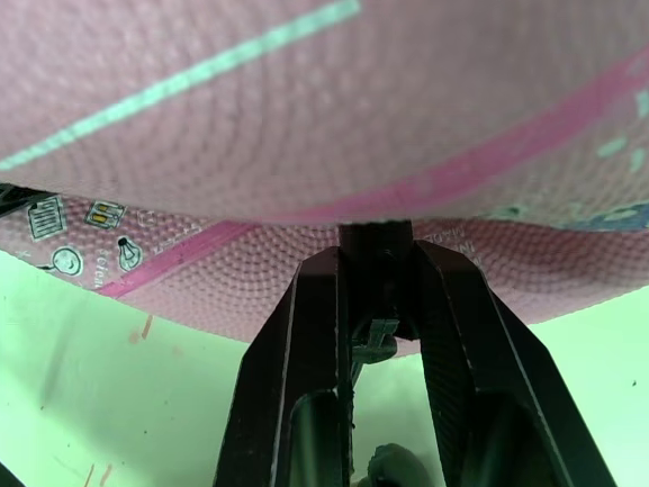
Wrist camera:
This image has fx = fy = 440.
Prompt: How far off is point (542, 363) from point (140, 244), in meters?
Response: 0.094 m.

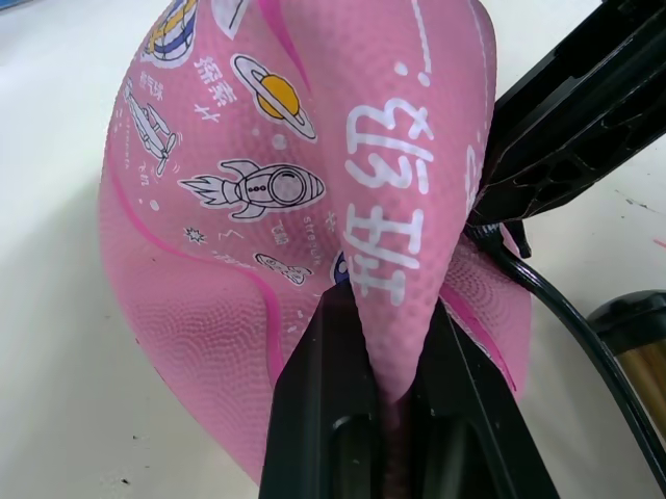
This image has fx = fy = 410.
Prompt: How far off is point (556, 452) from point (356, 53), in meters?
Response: 0.190 m.

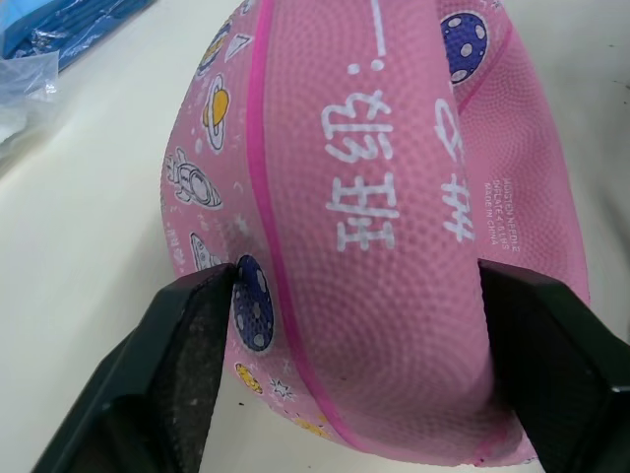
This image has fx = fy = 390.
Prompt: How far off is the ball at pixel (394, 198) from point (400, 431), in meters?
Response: 0.046 m.

